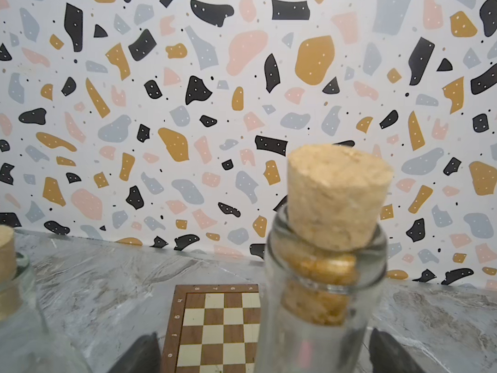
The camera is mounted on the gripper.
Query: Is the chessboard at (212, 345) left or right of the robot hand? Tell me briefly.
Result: Left, judging by the image.
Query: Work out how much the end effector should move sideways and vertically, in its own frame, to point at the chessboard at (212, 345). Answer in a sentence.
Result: It's 6.4 cm to the left and 25.0 cm down in the gripper's frame.
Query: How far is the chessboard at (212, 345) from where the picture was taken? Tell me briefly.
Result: 36.9 cm.
